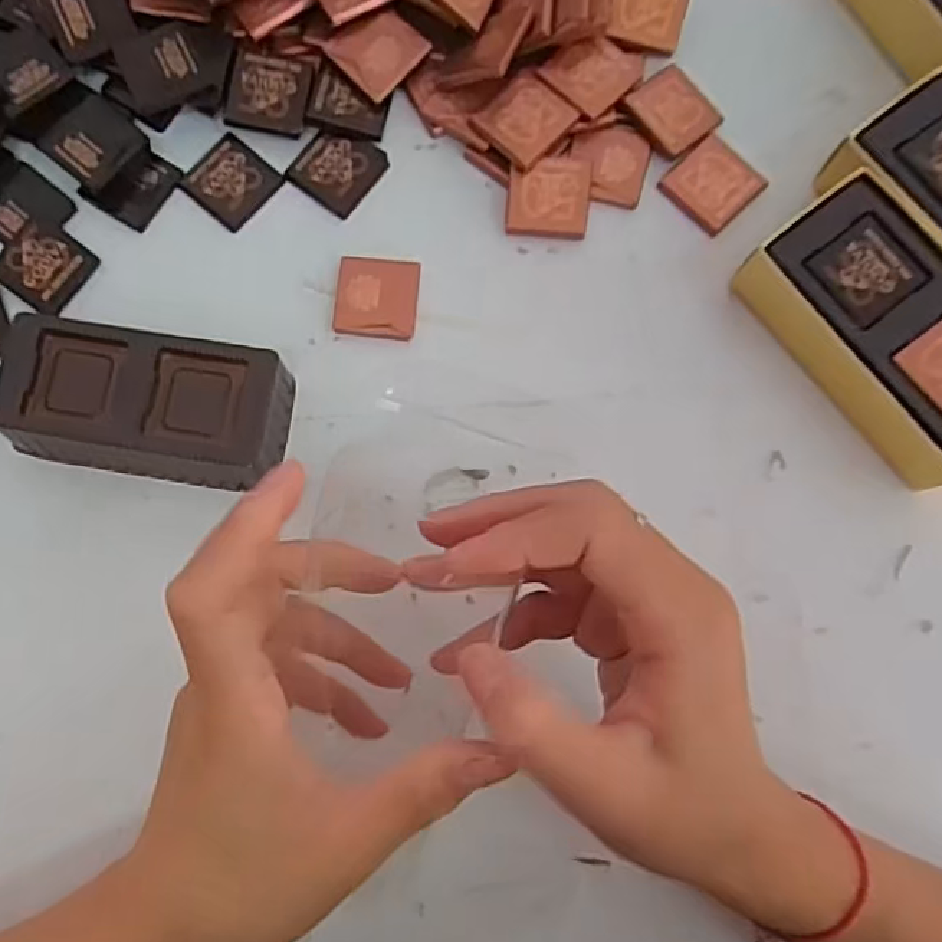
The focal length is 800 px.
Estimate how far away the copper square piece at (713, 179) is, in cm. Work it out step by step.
Opposite edges: (682, 157), (742, 211)
Actual size ≈ 3.4 cm
Size in pixels = √((742 - 682)² + (211 - 157)²) = 81 px
Depth = focal length × actual size / size in pixels = 800 × 3.4 / 81 = 33.6 cm
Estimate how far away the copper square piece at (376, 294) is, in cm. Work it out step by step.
Opposite edges: (334, 292), (418, 301)
Actual size ≈ 3.6 cm
Size in pixels = √((418 - 334)² + (301 - 292)²) = 84 px
Depth = focal length × actual size / size in pixels = 800 × 3.6 / 84 = 34.3 cm
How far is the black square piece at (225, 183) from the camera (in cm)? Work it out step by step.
Opposite edges: (202, 157), (260, 209)
Actual size ≈ 3.4 cm
Size in pixels = √((260 - 202)² + (209 - 157)²) = 78 px
Depth = focal length × actual size / size in pixels = 800 × 3.4 / 78 = 34.9 cm
